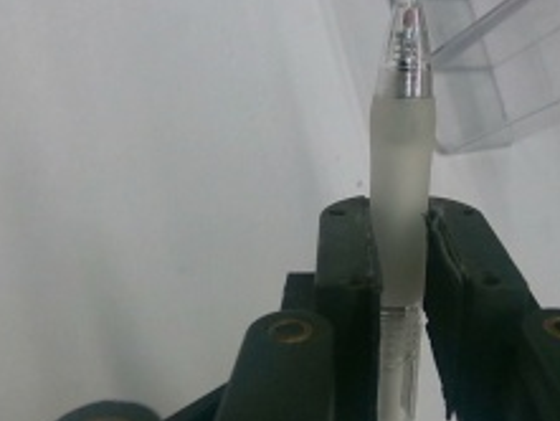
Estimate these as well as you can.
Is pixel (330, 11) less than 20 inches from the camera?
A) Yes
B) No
A)
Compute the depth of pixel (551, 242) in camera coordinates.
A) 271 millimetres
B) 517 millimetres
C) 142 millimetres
A)
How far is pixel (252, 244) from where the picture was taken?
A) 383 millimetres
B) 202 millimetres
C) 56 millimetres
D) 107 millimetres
B)
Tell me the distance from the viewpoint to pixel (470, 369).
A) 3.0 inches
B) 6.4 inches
A)
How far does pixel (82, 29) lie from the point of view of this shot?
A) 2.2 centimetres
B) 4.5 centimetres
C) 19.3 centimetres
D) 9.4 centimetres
C)
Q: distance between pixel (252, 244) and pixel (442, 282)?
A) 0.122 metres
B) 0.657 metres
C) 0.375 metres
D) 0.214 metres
A)
